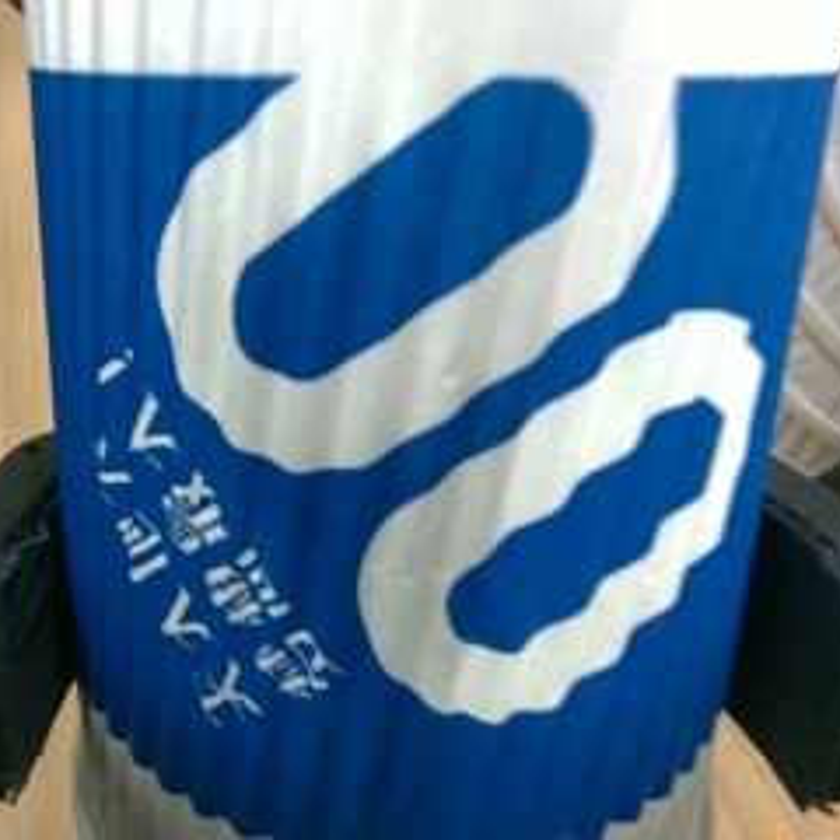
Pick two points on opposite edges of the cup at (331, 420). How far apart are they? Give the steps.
Real span ≈ 5.6 cm
Opposite edges: (57, 420), (771, 420)
Apparent span = 771 − 57 = 714 px
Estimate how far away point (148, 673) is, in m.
0.064
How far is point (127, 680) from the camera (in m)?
0.066
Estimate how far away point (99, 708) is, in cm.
7.2
